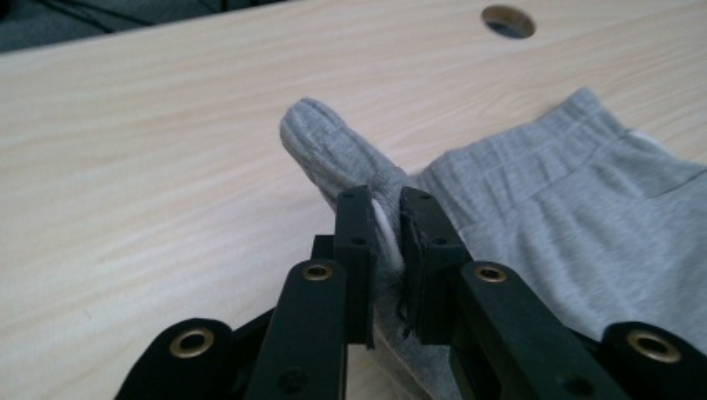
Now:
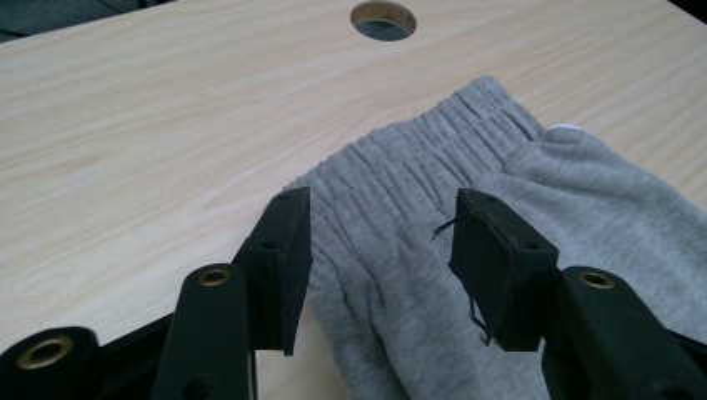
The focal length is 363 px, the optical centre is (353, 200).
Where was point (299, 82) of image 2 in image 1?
[447, 64]
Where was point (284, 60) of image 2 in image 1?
[433, 46]
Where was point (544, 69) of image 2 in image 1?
[643, 73]
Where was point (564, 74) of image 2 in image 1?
[660, 78]
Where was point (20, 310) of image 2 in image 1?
[276, 200]
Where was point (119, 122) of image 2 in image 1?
[317, 80]
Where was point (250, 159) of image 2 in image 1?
[419, 117]
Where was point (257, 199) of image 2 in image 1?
[428, 146]
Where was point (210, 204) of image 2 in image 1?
[394, 146]
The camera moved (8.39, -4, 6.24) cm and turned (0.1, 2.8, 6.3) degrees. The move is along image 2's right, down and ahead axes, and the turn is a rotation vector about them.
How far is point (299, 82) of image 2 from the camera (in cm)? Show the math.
In image 1: (447, 64)
Lens distortion: small
Without the rotation = (447, 64) rotated by (-0.1, -2.8, -6.3) degrees = (413, 58)
Disparity in x = 413 - 299 = 114 px
Pixels from centre = 413 - 353 = 60 px
Depth = (focal length × move right - pixels from centre × move ahead) / disparity = (363 × 8.39 - 60 × 6.24) / 114 = (3045.57 - 374.4) / 114 = 2671.17 / 114 = 23.4 cm
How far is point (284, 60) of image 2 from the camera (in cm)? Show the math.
In image 1: (433, 46)
Lens distortion: small
Without the rotation = (433, 46) rotated by (-0.1, -2.8, -6.3) degrees = (397, 41)
Disparity in x = 397 - 284 = 113 px
Pixels from centre = 397 - 353 = 44 px
Depth = (focal length × move right - pixels from centre × move ahead) / disparity = (363 × 8.39 - 44 × 6.24) / 113 = (3045.57 - 274.56) / 113 = 2771.01 / 113 = 24.5 cm
